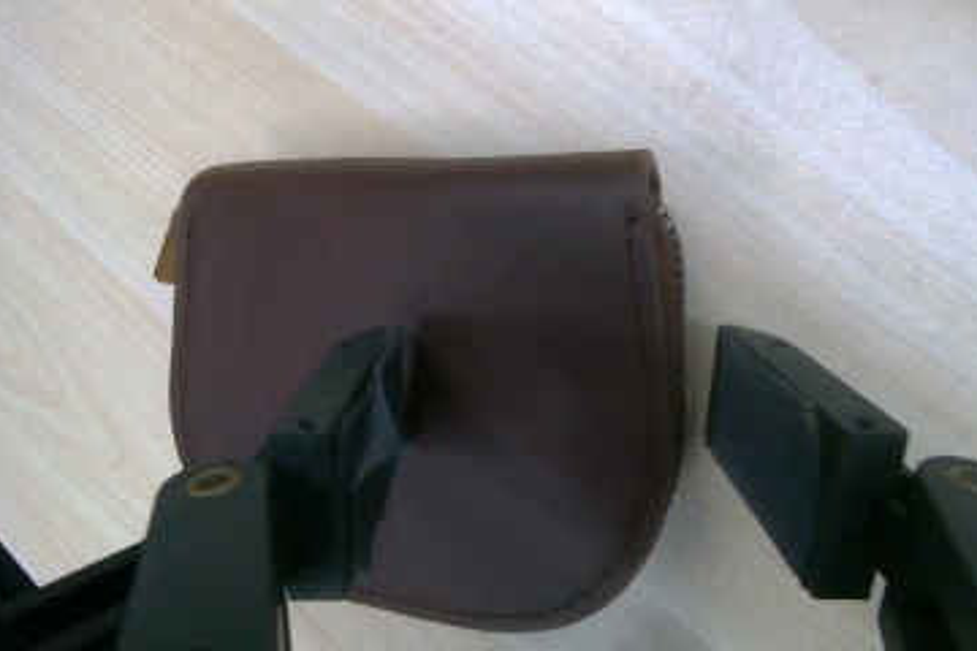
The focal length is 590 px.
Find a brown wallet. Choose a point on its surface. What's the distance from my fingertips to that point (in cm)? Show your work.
Where the fingertips would meet: at (550, 359), depth: about 11.2 cm
Brown wallet: at (503, 253), depth: about 11.1 cm
Forward = object depth - fingertip depth = 11.1 - 11.2 = -0.1 cm
Right of the fingertips: about -0.9 cm
Down from the fingertips: about -2.0 cm
Total distance = sqrt(forward^2 + right^2 + down^2) = sqrt((-0.1)^2 + (-0.9)^2 + (-2.0)^2) = 2.2 cm
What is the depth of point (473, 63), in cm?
12.5
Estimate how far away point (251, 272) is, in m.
0.130
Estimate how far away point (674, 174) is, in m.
0.114
